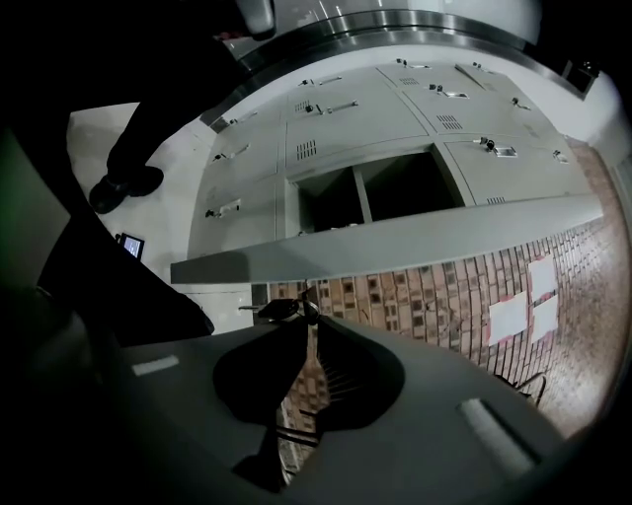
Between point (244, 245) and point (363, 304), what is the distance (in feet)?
2.243

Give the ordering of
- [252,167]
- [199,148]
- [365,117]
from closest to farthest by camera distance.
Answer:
[365,117] → [252,167] → [199,148]

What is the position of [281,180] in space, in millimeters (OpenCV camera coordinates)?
(-99, -197, 398)

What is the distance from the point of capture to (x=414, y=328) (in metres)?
0.681

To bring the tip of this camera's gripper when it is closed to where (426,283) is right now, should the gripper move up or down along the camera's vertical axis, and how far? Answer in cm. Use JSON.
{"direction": "down", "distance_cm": 13.1}

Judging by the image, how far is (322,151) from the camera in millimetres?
371

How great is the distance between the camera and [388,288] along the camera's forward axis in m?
0.756

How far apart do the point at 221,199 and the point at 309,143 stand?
366 mm

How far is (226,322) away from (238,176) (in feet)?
1.901

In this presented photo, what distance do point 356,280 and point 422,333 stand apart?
48.8 cm

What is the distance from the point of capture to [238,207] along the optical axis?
439 mm

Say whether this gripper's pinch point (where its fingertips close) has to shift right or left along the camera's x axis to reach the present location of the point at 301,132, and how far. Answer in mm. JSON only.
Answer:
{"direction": "left", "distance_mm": 42}

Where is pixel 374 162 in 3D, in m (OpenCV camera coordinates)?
(0.156, -0.235, 0.351)

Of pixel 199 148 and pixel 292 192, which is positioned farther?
pixel 199 148

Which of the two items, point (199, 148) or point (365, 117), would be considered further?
point (199, 148)

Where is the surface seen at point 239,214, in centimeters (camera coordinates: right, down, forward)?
(-24.1, -11.1, 43.1)

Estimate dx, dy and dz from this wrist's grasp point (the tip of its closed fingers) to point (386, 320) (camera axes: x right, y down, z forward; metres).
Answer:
(0.393, 0.335, 0.628)

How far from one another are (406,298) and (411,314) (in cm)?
9.5

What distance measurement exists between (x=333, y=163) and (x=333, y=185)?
107 mm

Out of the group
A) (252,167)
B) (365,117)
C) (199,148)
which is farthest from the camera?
(199,148)

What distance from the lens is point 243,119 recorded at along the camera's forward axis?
58.5cm

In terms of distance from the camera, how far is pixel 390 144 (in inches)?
12.12

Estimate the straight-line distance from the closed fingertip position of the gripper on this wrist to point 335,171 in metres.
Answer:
0.397

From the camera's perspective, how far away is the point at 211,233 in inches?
18.31

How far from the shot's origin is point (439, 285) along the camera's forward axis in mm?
670

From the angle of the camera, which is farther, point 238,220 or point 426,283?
point 426,283

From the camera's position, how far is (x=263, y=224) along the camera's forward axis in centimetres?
39.0
